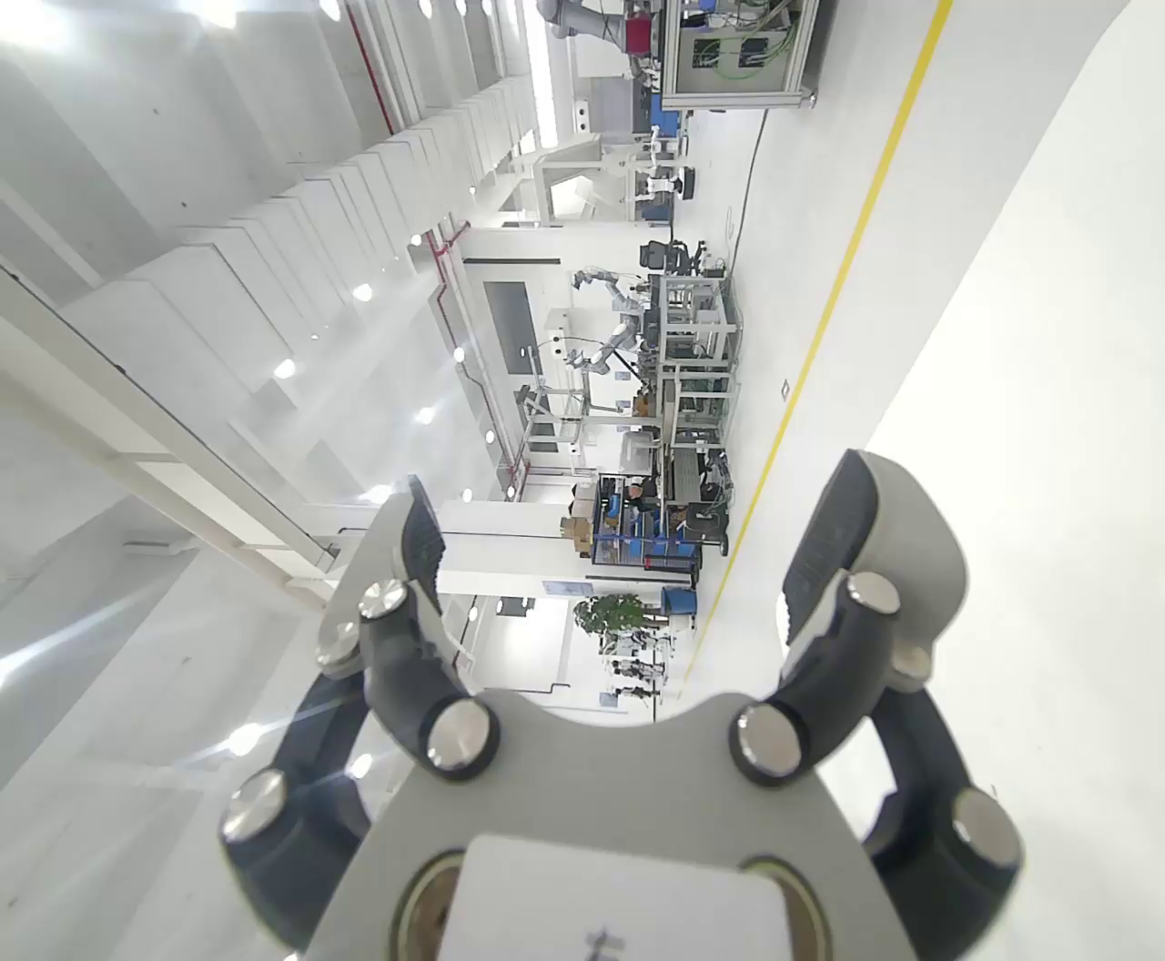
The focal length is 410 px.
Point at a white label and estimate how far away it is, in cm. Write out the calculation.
Location: (528, 899)
Edges: (454, 898), (783, 898)
Size in pixels = 783 - 454 = 329 px
Physical size ~ 4.2 cm
Distance = focal length * physical size / size in pixels = 410 * 4.2 / 329 = 5.2 cm
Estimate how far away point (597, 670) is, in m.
7.033
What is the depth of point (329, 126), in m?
4.400
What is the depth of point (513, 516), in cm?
589.4
